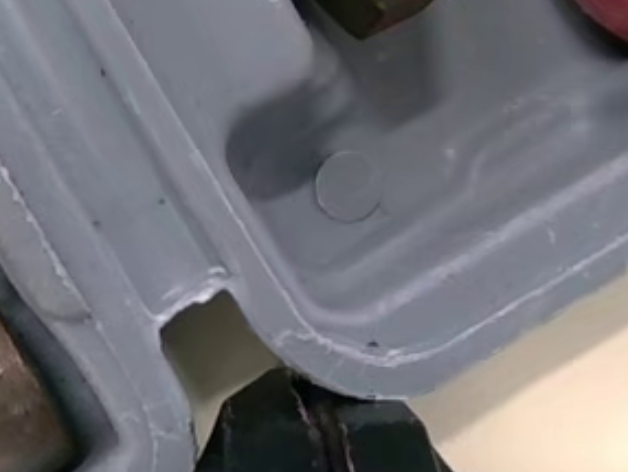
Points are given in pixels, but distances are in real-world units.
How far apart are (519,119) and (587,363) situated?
36 mm

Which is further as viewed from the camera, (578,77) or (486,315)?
(578,77)

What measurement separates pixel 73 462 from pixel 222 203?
30 millimetres

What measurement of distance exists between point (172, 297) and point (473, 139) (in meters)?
0.052

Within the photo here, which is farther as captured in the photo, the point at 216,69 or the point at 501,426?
the point at 501,426

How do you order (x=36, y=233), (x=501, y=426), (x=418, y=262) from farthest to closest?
(x=501, y=426) → (x=418, y=262) → (x=36, y=233)

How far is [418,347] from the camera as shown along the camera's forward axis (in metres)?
0.088

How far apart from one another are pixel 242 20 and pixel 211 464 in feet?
0.151

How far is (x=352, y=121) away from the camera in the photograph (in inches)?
4.43

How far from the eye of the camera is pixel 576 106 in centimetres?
11.6

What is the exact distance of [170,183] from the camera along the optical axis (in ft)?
0.276

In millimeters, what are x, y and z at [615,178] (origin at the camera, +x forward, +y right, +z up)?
(99, 33, 6)

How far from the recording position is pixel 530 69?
0.390ft

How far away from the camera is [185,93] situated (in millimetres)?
89

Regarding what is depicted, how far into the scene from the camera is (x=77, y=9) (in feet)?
0.271

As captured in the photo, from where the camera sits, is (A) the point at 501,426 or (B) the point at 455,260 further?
(A) the point at 501,426

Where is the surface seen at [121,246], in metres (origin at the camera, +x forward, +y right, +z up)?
(0.082, -0.018, -0.001)

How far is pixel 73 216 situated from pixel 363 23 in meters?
0.041

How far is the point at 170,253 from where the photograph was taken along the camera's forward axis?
83 mm

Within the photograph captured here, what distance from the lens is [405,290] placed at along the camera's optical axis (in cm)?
9.4

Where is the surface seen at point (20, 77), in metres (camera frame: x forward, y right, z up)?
(0.081, -0.028, 0.015)

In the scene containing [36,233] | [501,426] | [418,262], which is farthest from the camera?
[501,426]
